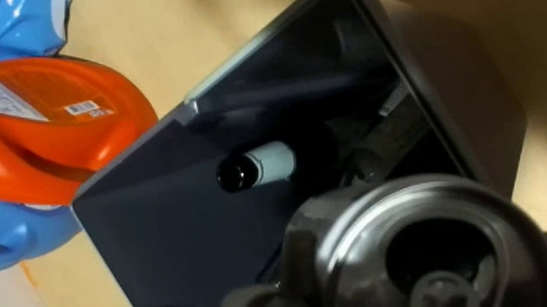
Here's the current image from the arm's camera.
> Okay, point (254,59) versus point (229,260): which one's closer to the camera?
Point (254,59)
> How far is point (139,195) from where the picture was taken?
Roughly 428 mm
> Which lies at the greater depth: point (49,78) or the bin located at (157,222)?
Point (49,78)
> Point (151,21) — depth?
Roughly 770 mm
